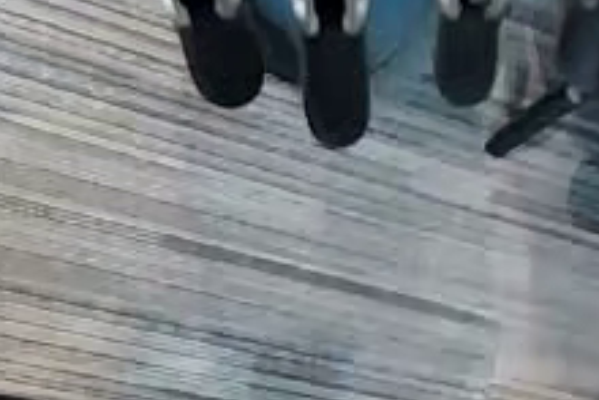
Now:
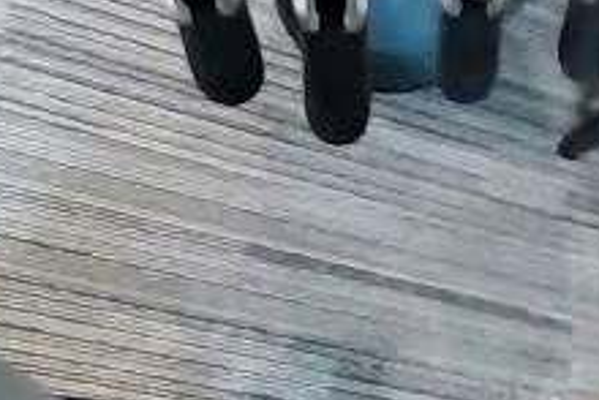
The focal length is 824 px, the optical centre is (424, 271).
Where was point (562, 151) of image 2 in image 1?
[489, 148]
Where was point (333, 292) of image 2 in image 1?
[252, 286]
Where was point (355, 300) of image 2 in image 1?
[275, 295]
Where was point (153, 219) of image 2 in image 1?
[65, 208]
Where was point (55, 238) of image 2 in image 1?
out of view
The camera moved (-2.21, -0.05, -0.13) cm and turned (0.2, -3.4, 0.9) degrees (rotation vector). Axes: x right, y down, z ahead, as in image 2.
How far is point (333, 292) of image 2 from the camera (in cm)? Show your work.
Same point in image 1: (252, 286)
Lens distortion: small
With the camera's turn undone = (252, 286) rotated by (-0.2, 3.4, -0.9) degrees = (303, 291)
Parallax in x = 303 − 333 = -30 px
Pixels from centre = 303 − 424 = -121 px
Depth = (focal length × move right − pixels from centre × move ahead) / parallax = (824 × (-2.21) − (-121) × (-0.13)) / (-30) = (-1821.04 − 15.73) / (-30) = -1836.77 / (-30) = 61.2 cm
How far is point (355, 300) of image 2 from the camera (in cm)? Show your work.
Same point in image 1: (275, 295)
Lens distortion: small
With the camera's turn undone = (275, 295) rotated by (-0.2, 3.4, -0.9) degrees = (325, 300)
Parallax in x = 325 − 355 = -30 px
Pixels from centre = 325 − 424 = -99 px
Depth = (focal length × move right − pixels from centre × move ahead) / parallax = (824 × (-2.21) − (-99) × (-0.13)) / (-30) = (-1821.04 − 12.87) / (-30) = -1833.91 / (-30) = 61.1 cm
